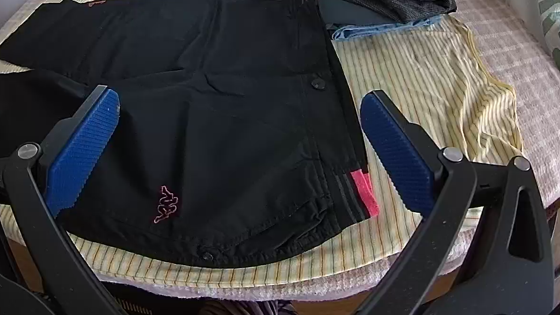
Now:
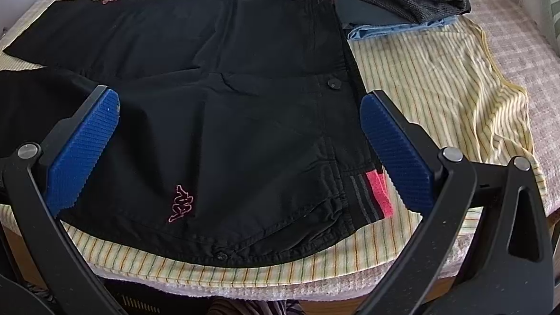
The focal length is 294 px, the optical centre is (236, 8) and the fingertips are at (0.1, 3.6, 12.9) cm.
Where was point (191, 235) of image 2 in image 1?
[176, 236]
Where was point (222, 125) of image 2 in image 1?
[207, 126]
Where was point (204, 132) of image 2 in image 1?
[189, 133]
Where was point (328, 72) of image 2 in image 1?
[312, 72]
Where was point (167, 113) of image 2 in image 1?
[152, 114]
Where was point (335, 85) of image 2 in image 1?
[319, 84]
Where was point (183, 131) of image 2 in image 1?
[167, 132]
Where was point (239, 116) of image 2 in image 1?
[224, 116]
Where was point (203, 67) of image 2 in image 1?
[188, 68]
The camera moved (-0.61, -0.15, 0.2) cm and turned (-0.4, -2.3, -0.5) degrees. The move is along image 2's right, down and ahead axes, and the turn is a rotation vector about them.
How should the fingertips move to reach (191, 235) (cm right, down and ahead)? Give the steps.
Same point in image 1: (176, 236)
Lens distortion: too large to triangulate
Depth by eye: about 19.8 cm
Right of the camera: about -4.0 cm
Down from the camera: about 19.9 cm
Offset = (right, down, depth) - fingertips = (-4.0, 19.9, 19.8) - (0.1, 3.6, 12.9) = (-4.1, 16.3, 6.9) cm
Would closing now pinch that exact spot? no
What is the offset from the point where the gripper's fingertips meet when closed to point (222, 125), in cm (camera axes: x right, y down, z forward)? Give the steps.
Same point in image 1: (207, 126)
Lens distortion: small
Corrected for the turn = (207, 126) rotated by (0.4, 2.3, 0.5) degrees = (218, 123)
Shift in x = 218 - 222 = -4 px, too small to triangulate
Depth by eye: about 30.2 cm
Right of the camera: about -1.6 cm
Down from the camera: about 12.8 cm
Offset = (right, down, depth) - fingertips = (-1.6, 12.8, 30.2) - (0.1, 3.6, 12.9) = (-1.7, 9.2, 17.3) cm
Would closing now pinch that exact spot? no
